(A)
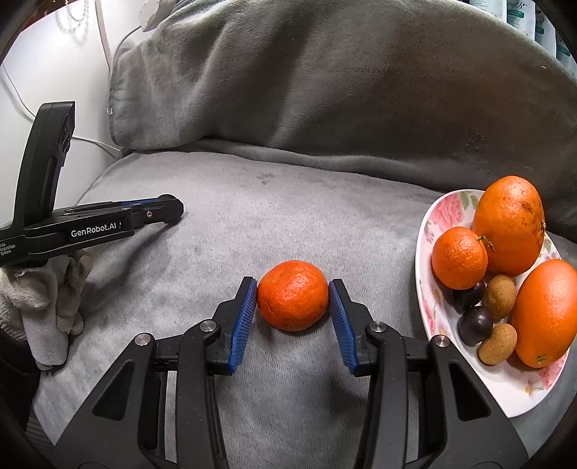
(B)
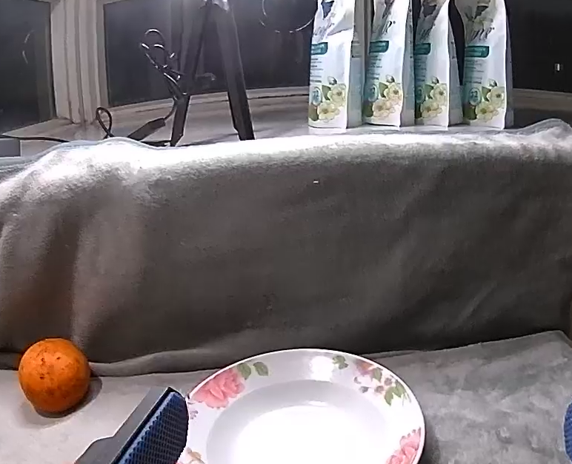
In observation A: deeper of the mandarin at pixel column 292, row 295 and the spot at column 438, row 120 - the spot at column 438, row 120
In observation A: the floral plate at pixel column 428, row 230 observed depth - 122 mm
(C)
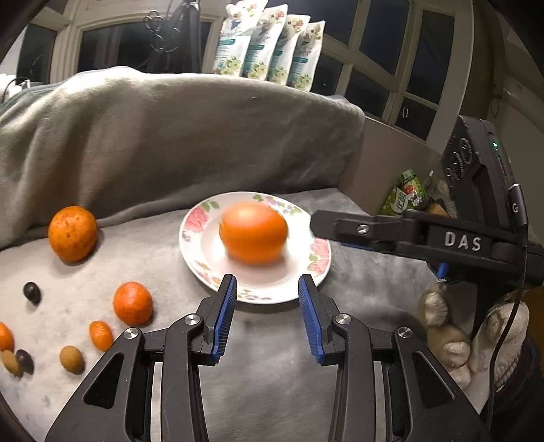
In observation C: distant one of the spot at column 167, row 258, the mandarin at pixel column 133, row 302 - the spot at column 167, row 258
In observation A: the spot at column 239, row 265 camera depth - 154 mm
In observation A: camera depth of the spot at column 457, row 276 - 91 mm
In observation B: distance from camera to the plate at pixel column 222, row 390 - 347 mm
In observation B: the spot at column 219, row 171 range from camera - 366 mm
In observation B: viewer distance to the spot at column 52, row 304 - 413 mm
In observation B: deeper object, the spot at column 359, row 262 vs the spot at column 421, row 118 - the spot at column 421, row 118
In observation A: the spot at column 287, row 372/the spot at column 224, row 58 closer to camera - the spot at column 287, row 372
